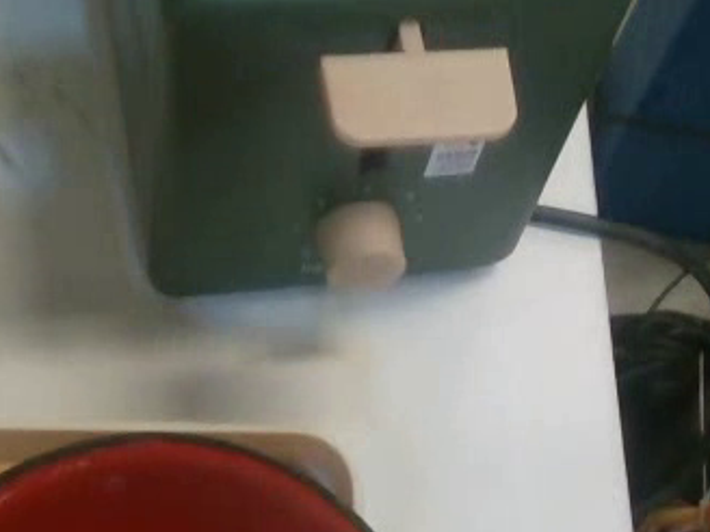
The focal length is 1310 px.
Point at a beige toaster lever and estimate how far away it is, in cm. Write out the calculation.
Pixel: (414, 96)
Edge pixels: (322, 90), (512, 76)
Apparent size = √((512 - 322)² + (90 - 76)²) = 191 px
Physical size ≈ 5.0 cm
Depth = focal length × physical size / apparent size = 1310 × 5.0 / 191 = 34.3 cm
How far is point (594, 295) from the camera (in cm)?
49.2
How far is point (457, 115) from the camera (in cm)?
33.6
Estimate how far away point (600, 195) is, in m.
1.124
